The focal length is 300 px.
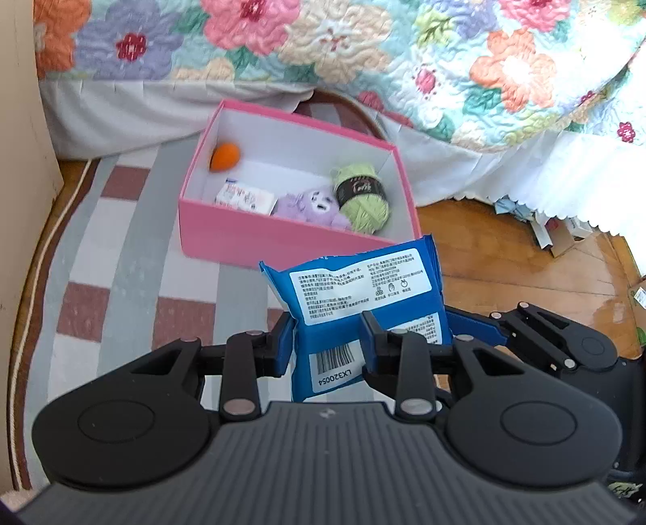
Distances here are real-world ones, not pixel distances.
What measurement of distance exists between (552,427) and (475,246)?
0.62 m

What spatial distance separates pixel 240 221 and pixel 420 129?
33.1cm

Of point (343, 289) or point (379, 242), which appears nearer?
point (343, 289)

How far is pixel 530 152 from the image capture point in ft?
1.77

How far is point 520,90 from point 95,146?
674 millimetres

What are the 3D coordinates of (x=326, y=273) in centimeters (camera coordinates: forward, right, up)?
(16.1, 0.0, -1.2)

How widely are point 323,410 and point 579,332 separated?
0.609 ft

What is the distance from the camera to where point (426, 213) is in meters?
0.58

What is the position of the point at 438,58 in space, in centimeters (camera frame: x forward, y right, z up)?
(36.8, 17.1, 29.2)

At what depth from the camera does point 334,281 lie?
0.526 feet

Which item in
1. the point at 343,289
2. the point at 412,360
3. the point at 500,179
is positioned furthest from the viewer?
the point at 500,179

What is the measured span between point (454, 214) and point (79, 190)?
2.336 feet

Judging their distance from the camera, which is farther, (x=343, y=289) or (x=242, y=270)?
(x=242, y=270)

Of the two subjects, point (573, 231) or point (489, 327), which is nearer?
point (489, 327)

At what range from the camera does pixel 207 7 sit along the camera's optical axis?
1.009 ft

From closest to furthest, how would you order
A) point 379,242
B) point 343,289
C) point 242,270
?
point 343,289
point 379,242
point 242,270

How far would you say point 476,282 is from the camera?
1.768 feet

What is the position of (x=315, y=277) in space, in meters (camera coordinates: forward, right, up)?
(0.157, -0.005, -0.013)

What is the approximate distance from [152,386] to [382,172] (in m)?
0.47

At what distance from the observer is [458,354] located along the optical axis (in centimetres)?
8.3

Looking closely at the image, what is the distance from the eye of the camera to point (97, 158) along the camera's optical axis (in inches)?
14.34

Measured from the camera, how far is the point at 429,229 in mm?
564

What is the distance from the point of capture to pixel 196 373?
0.257 feet
